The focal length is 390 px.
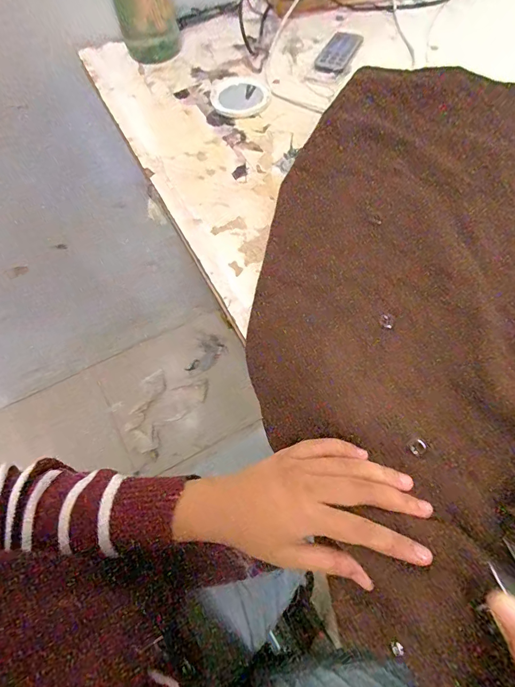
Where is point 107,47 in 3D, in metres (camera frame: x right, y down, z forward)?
(-0.212, -0.418, 0.553)

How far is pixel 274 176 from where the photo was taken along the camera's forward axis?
43.0 centimetres

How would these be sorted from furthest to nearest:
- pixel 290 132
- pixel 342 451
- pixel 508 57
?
pixel 508 57 → pixel 290 132 → pixel 342 451

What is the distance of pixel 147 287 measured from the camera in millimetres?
1041

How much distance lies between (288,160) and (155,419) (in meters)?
0.832

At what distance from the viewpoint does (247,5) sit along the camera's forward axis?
57.7 centimetres

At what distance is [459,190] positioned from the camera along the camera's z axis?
1.213 feet

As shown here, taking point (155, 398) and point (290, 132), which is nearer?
point (290, 132)

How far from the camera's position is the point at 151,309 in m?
1.096

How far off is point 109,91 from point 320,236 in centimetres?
36.4

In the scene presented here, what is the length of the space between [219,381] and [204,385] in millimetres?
46

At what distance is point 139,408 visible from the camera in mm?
1093

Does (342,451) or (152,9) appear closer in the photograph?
(342,451)

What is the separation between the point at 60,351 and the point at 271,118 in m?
0.873

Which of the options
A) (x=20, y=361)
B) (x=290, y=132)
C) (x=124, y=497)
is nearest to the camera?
(x=124, y=497)

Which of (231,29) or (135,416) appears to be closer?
(231,29)

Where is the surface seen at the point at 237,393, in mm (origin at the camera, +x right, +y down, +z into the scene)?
(-57, 142, 1115)

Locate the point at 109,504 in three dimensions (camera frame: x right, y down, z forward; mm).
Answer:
(-117, 126, 308)

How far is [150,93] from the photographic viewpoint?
20.42 inches

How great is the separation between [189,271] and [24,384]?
558 mm

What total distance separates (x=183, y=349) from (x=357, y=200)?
84.4 cm

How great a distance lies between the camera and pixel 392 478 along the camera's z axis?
0.272 meters

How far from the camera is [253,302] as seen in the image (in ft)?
1.150
